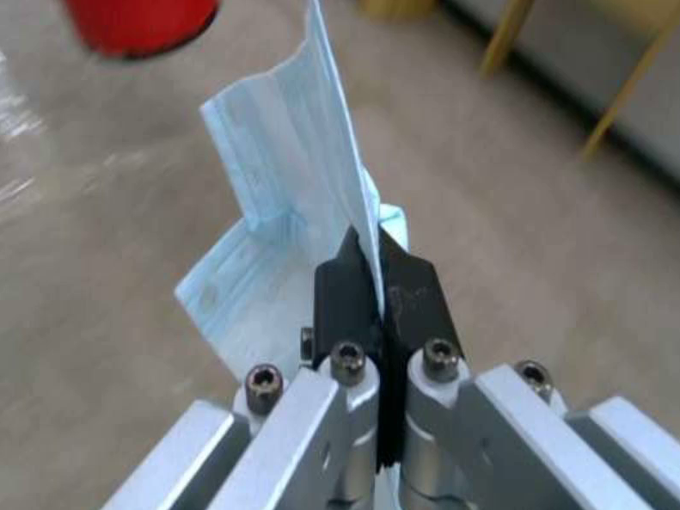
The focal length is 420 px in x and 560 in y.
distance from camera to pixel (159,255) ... 49 centimetres
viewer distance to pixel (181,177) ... 58 centimetres
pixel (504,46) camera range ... 129 centimetres
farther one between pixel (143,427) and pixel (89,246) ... Pixel (89,246)
